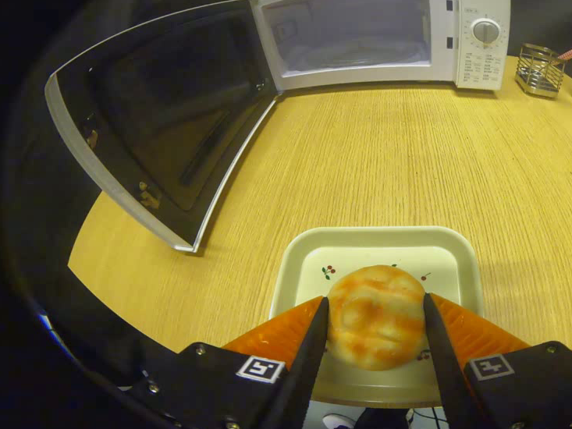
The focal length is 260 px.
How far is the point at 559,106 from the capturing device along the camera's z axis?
0.191m

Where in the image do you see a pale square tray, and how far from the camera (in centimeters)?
(378, 253), 18.3 centimeters

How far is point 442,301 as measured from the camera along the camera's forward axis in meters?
0.113

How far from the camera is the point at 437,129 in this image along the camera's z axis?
0.248m

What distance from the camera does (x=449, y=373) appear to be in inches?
2.34

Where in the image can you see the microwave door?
(160, 112)

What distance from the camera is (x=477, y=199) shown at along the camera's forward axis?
0.576 ft

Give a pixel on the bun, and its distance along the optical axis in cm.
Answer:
(376, 316), 11.3 cm

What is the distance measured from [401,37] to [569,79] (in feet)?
1.475

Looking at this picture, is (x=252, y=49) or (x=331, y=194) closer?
(x=331, y=194)

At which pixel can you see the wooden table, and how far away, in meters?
(495, 167), 0.186 meters

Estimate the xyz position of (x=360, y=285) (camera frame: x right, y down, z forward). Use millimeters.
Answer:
(38, 45, 128)

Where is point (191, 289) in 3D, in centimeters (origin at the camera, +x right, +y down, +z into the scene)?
(-10.1, 8.4, 23.6)

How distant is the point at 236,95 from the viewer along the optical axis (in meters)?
0.321

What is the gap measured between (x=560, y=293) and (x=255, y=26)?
54.0 centimetres

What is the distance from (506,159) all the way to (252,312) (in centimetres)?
29.8

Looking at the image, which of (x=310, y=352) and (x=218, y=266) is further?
(x=218, y=266)

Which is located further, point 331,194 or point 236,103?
point 236,103

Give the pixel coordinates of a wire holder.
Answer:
[541, 69]

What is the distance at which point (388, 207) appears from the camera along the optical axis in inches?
8.21

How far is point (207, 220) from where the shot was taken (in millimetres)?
261

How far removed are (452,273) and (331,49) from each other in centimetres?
42.1
